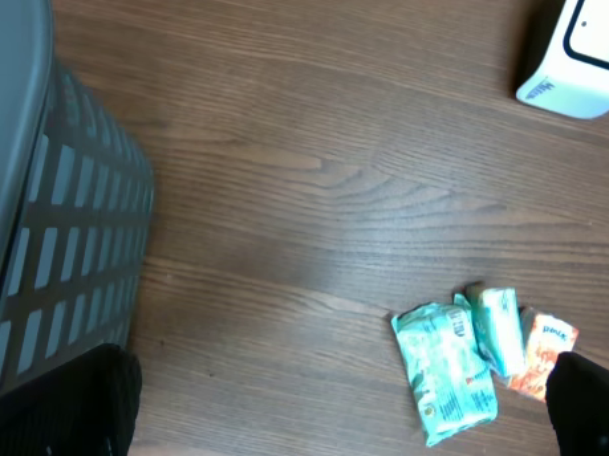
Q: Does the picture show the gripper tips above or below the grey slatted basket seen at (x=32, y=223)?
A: Below
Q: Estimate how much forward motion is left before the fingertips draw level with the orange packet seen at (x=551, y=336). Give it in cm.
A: Approximately 23.7 centimeters
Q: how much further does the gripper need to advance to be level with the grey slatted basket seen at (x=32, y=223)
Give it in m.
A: Approximately 0.075 meters
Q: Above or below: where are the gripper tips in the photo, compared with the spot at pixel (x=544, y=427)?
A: Above
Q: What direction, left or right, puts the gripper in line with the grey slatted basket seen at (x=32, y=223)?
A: Left
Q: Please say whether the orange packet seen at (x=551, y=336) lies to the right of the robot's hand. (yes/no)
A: Yes
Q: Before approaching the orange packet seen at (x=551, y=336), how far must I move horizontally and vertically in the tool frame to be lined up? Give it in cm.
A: Right: 19.5 centimeters; down: 19.9 centimeters
